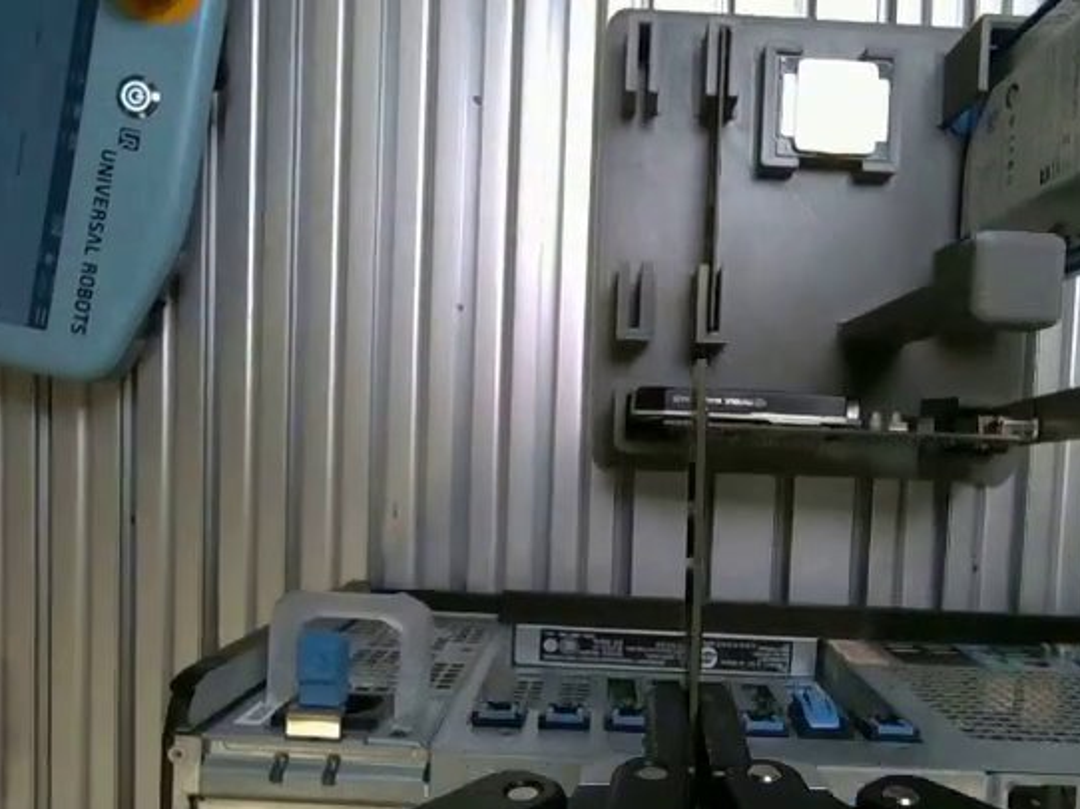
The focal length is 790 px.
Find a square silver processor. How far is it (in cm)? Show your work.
Position in the image: (835, 104)
Edges: (780, 107), (889, 107)
Apparent size = 889 - 780 = 109 px
True size ~ 5.1 cm
Depth = focal length * true size / apparent size = 790 * 5.1 / 109 = 37.0 cm
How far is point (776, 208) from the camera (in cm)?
37.1
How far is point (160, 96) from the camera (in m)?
0.33
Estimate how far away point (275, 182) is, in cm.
37.1
